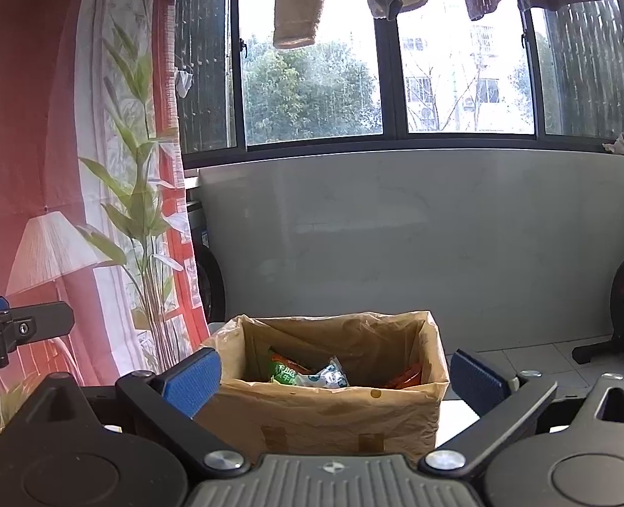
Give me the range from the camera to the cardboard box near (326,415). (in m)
0.370 m
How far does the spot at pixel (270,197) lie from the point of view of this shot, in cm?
167.0 cm
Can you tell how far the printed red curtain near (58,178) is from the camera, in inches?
23.1 in
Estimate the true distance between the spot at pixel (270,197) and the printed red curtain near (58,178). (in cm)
112.8 cm
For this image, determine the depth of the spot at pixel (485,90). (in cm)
155.3 cm
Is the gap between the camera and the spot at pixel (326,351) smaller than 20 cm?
no
